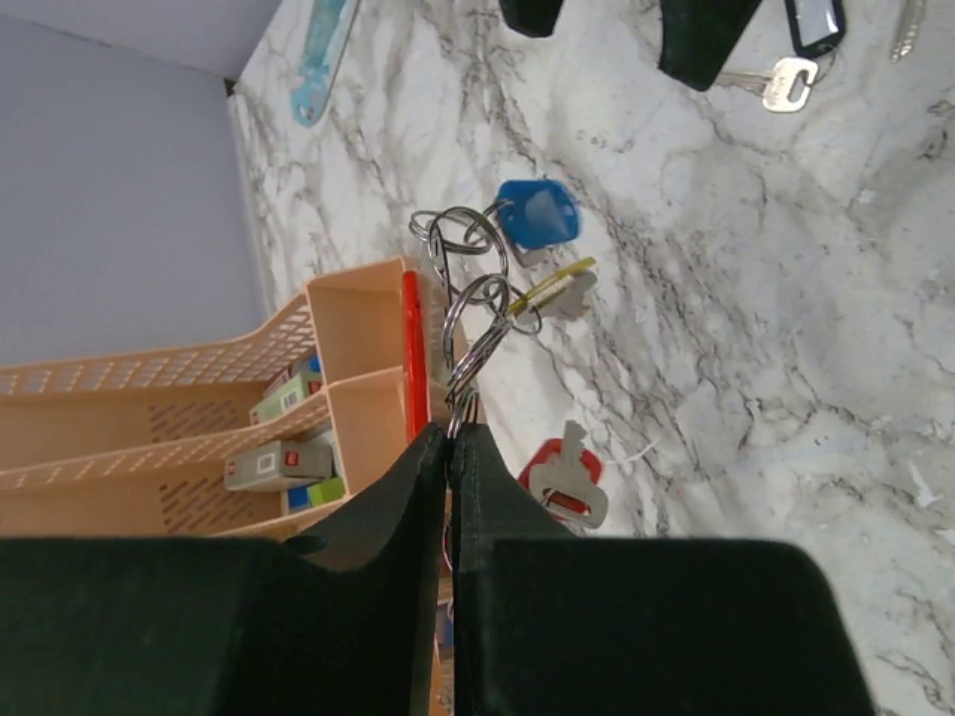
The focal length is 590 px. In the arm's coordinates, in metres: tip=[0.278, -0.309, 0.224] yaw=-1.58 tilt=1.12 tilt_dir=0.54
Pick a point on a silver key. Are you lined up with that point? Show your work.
Silver key: at (773, 85)
Spot straight below the gripper: (769, 402)
Offset right in the picture ≈ 0.005 m
Offset up in the picture ≈ 0.155 m
Picture right, in the arm's axes = (cos(yaw), sin(yaw)) = (cos(-1.58), sin(-1.58)) = (-0.009, -1.000)
Picture up, in the arm's axes = (-sin(yaw), cos(yaw)) = (1.000, -0.009)
Move = offset right × picture right + offset up × picture up = 0.005 × (-0.009, -1.000) + 0.155 × (1.000, -0.009) = (0.155, -0.006) m
Target = tip + move = (0.278, -0.309) + (0.155, -0.006) = (0.433, -0.315) m
Distance to move = √(0.155² + (-0.006)²) = 0.155 m
Lined up (within 0.02 m)? 0.155 ≥ 0.02, so no
